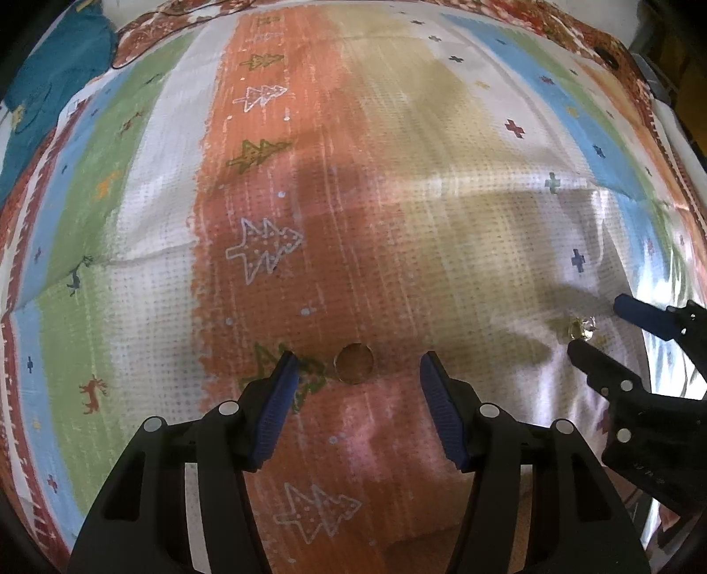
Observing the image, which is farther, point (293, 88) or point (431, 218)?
point (293, 88)

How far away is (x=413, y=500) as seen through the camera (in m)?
0.103

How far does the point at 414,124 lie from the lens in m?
0.154

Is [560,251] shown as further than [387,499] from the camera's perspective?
Yes

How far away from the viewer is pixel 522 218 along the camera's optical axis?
0.459ft

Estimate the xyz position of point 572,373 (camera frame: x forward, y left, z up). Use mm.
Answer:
(120, -129, -50)

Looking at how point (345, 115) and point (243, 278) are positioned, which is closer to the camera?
point (243, 278)

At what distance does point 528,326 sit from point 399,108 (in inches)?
6.47

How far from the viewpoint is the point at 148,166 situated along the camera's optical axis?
13.9 cm

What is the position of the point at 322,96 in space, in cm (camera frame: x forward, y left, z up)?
(16.1, 2.6, 14.3)

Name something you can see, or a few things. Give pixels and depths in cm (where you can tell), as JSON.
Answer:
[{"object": "plain gold ring", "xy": [354, 363]}, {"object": "striped patterned cloth", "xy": [398, 177], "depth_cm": 14.2}, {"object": "teal fabric", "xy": [58, 66]}]

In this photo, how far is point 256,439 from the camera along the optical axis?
0.067 meters

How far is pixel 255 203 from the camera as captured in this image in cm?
13.6

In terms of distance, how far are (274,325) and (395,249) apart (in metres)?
0.070

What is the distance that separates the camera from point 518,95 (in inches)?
6.96

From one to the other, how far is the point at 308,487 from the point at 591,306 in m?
0.196

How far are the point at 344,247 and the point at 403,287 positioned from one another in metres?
0.035

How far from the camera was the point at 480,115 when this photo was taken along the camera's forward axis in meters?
0.160
